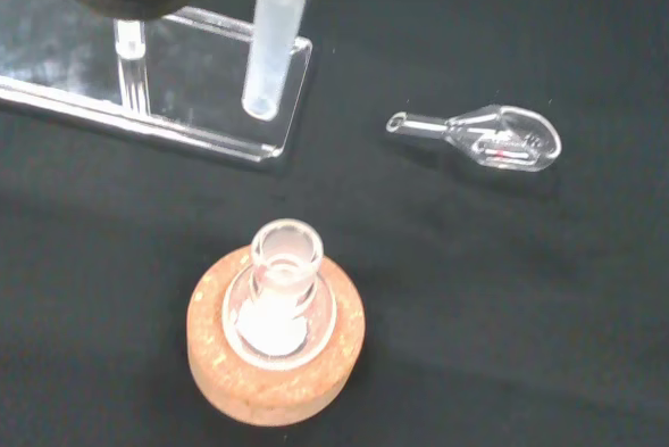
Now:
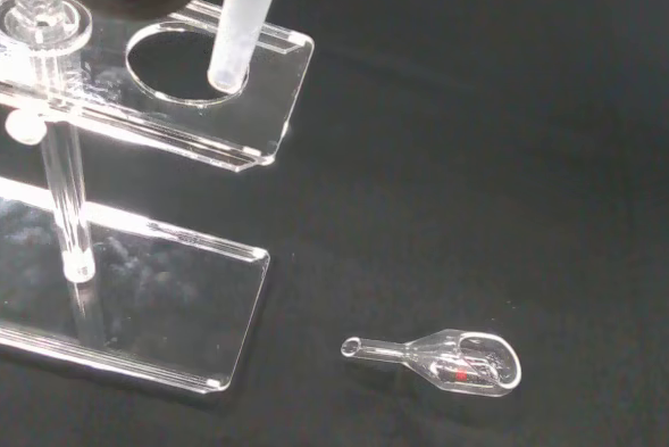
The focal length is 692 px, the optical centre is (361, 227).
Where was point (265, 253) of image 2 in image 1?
[307, 43]
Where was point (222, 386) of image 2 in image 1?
[276, 151]
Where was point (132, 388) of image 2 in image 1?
[190, 152]
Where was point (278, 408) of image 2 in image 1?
[329, 175]
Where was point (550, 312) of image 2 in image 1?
[586, 104]
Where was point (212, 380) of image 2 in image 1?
[267, 146]
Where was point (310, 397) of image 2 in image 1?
[358, 167]
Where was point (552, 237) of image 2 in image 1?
[588, 39]
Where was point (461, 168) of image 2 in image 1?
out of view
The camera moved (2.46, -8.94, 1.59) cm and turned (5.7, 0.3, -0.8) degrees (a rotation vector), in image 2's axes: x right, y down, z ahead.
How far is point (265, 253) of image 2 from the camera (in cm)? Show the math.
In image 1: (307, 43)
Lens distortion: small
Without the rotation = (307, 43) rotated by (-5.7, -0.3, 0.8) degrees = (307, 114)
Disparity in y = 114 - 253 = -139 px
Pixels from centre = 114 - 227 = -113 px
Depth = (focal length * move down - pixels from centre * move ahead) / disparity = (692 * (-8.94) - (-113) * 1.59) / (-139) = (-6186.48 - (-179.67)) / (-139) = -6006.81 / (-139) = 43.2 cm
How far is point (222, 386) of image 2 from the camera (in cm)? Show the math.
In image 1: (276, 151)
Lens distortion: small
Without the rotation = (276, 151) rotated by (-5.7, -0.3, 0.8) degrees = (273, 219)
Disparity in y = 219 - 386 = -167 px
Pixels from centre = 219 - 227 = -8 px
Depth = (focal length * move down - pixels from centre * move ahead) / disparity = (692 * (-8.94) - (-8) * 1.59) / (-167) = (-6186.48 - (-12.72)) / (-167) = -6173.76 / (-167) = 37.0 cm
